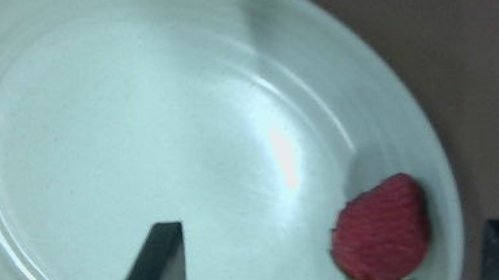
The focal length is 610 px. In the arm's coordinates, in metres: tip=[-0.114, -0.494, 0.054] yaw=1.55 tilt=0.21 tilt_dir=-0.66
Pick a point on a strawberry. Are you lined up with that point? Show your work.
Strawberry: pixel (381, 232)
Spot straight below the gripper: (344, 165)
Gap right in the image ≈ 0.012 m
Gap up in the image ≈ -0.016 m
Image right, in the arm's axes = (cos(yaw), sin(yaw)) = (cos(1.55), sin(1.55)) = (0.021, 1.000)
Image up, in the arm's axes = (-sin(yaw), cos(yaw)) = (-1.000, 0.021)
Move = gap right × image right + gap up × image up = 0.012 × (0.021, 1.000) + (-0.016) × (-1.000, 0.021) = (0.016, 0.012) m
New position = tip + move = (-0.114, -0.494) + (0.016, 0.012) = (-0.098, -0.482) m
Length of the move = √(0.016² + 0.012²) = 0.02000 m
Lined up (within 0.02 m)? 0.02000 ≥ 0.02, so no
